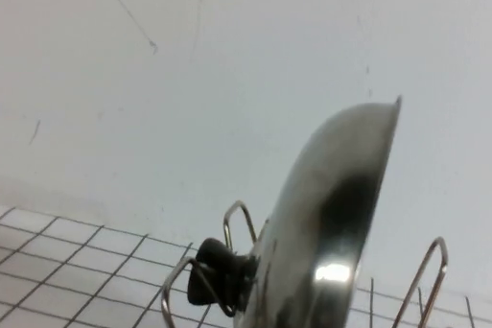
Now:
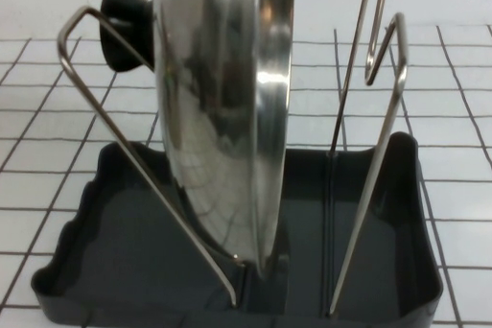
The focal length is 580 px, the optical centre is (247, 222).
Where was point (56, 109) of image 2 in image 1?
[110, 298]
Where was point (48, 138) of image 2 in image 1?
[97, 325]
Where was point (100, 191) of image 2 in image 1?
out of view
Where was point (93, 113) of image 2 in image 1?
[144, 310]
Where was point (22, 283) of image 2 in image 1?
out of view
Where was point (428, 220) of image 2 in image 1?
out of view
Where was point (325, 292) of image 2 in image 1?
out of view
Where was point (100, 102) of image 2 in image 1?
[151, 299]
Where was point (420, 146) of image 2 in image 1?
out of view
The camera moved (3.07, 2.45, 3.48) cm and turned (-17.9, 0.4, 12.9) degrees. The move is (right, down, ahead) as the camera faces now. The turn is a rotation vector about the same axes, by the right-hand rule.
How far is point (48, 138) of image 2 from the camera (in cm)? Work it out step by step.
Match in image 1: (97, 325)
Lens distortion: small
With the camera's turn undone = (97, 325) rotated by (17.9, -0.4, -12.9) degrees = (101, 175)
Disparity in x = 101 - 48 = 53 px
Pixels from centre = 101 - 247 = -146 px
Depth = (focal length * move right - pixels from centre * move ahead) / disparity = (580 * 3.07 - (-146) * 3.48) / 53 = (1780.6 - (-508.08)) / 53 = 2288.68 / 53 = 43.2 cm
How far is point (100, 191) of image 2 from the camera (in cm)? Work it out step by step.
Match in image 1: out of view, so can't triangulate
Estimated depth: about 38.4 cm
